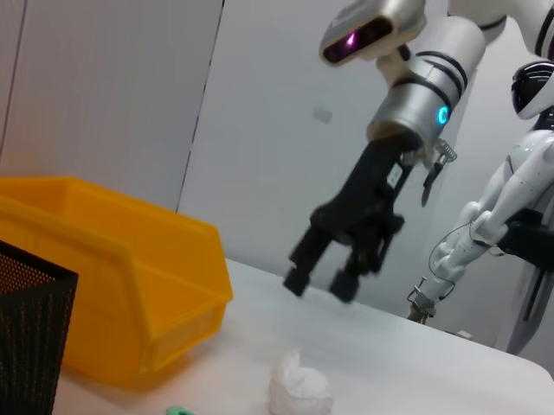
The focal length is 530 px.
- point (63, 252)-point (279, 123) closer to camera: point (63, 252)
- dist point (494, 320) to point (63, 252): 251.7 centimetres
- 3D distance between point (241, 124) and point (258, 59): 10.9 centimetres
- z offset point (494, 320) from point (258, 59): 169.6 centimetres
